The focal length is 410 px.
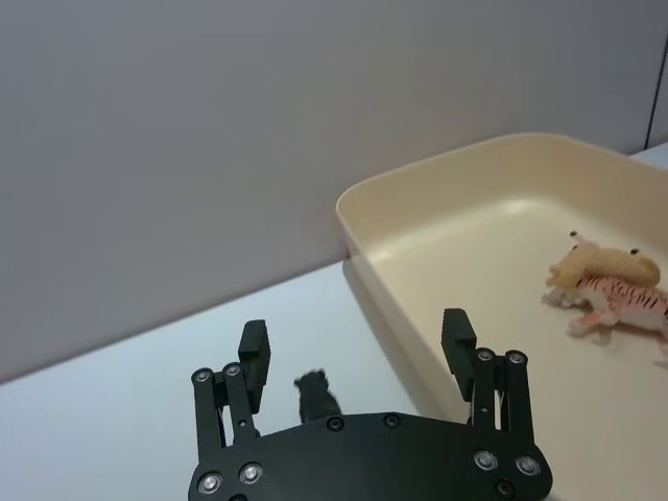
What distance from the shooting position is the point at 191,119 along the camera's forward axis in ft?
1.085

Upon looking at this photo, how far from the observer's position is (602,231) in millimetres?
382

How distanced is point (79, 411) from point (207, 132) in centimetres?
25.2

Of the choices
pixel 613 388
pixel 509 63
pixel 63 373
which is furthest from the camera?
pixel 509 63

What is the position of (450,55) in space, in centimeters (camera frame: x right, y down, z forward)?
(10.7, -17.5, 38.1)

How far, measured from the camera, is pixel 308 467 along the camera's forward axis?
108 millimetres

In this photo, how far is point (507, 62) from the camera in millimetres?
403

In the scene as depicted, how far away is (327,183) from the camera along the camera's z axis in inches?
15.77

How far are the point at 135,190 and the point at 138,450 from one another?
7.92 inches

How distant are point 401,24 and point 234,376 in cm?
32.4

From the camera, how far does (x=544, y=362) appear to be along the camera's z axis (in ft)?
0.954

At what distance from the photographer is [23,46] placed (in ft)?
0.893

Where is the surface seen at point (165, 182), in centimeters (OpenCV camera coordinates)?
(-14.4, -5.3, 34.6)

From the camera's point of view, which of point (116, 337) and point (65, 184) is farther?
point (116, 337)

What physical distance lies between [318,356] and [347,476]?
0.240m

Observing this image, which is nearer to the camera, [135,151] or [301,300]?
[135,151]

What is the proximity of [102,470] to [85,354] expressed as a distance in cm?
13.8

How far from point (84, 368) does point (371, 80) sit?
370 millimetres

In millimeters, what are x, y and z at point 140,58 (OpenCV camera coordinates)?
(-143, -136, 299)

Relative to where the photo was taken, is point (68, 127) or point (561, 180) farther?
point (561, 180)

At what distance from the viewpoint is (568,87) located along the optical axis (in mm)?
440

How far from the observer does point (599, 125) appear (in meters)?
0.482

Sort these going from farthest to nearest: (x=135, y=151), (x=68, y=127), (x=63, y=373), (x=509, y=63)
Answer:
(x=509, y=63)
(x=63, y=373)
(x=135, y=151)
(x=68, y=127)
